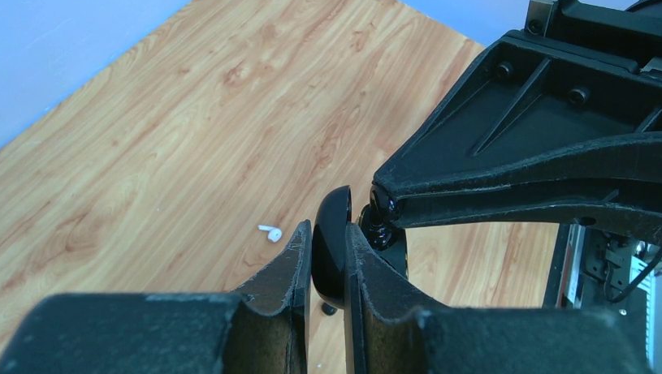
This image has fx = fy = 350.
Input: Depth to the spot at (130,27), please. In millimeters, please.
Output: 513
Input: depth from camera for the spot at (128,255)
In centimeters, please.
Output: 40.6
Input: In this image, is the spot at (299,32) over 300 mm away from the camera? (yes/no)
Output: yes
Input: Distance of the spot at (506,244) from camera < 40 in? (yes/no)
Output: yes
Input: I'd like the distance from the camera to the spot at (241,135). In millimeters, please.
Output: 502
